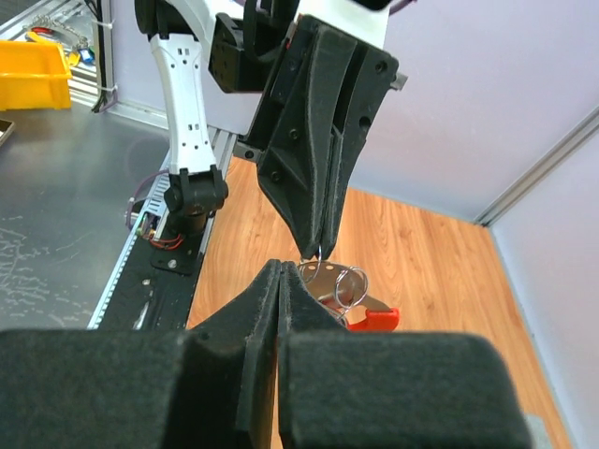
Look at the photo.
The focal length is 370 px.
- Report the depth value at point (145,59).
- ~74.3 cm
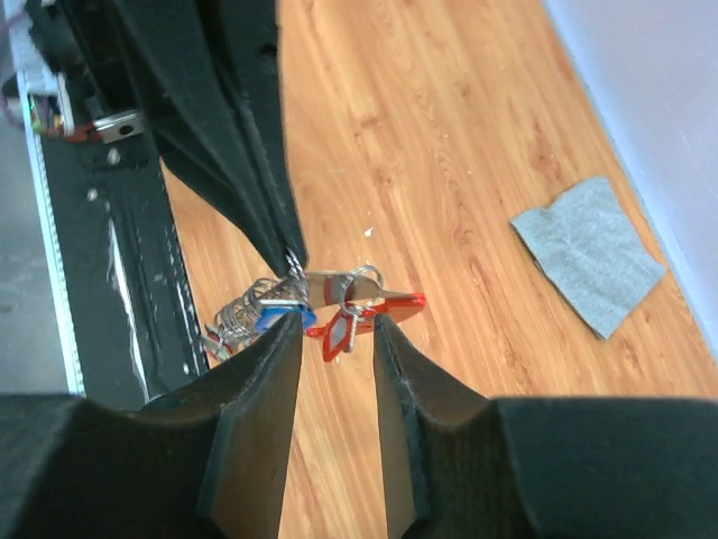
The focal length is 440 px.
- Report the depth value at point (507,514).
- ~3.4 cm
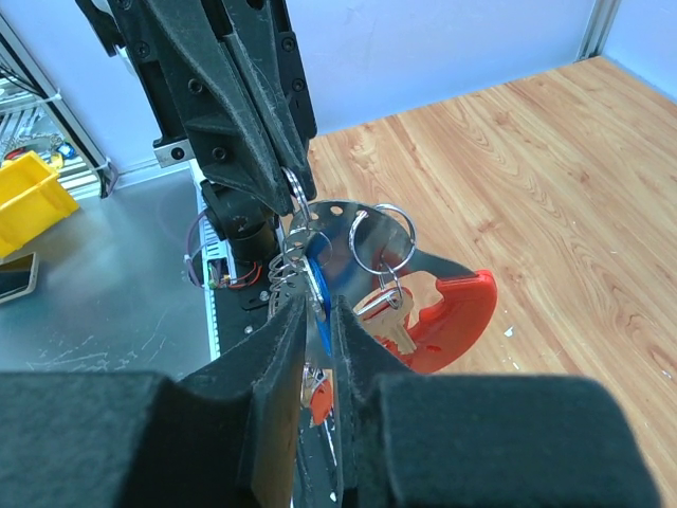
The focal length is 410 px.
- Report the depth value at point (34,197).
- ~66.5 cm
